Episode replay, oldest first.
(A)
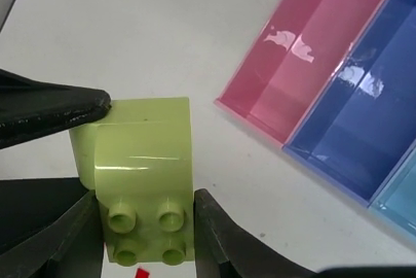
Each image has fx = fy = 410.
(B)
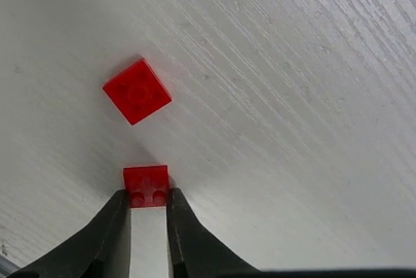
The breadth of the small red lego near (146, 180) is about 0.6 inches.
